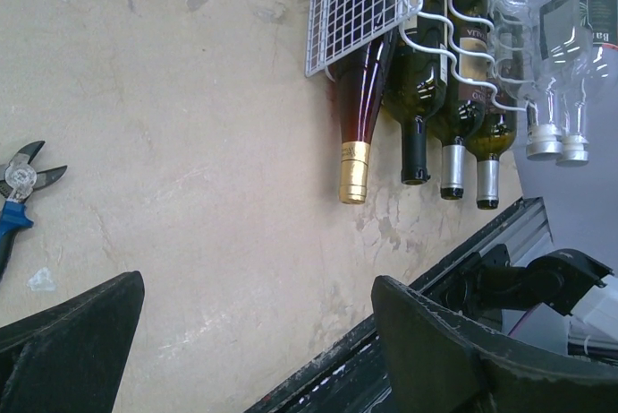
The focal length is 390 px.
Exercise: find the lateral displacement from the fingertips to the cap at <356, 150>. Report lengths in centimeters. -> 9.1 cm to the right
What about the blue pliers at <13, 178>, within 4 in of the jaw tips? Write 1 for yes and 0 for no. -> 0
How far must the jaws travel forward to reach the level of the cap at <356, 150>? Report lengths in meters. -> 0.241 m
